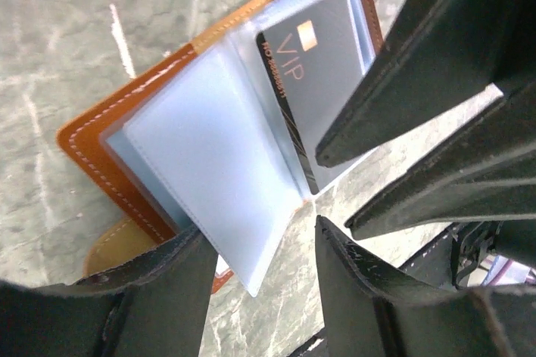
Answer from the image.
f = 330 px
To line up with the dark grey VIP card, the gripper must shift right.
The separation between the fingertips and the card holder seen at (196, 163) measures five centimetres.
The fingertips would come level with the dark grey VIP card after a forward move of six centimetres.
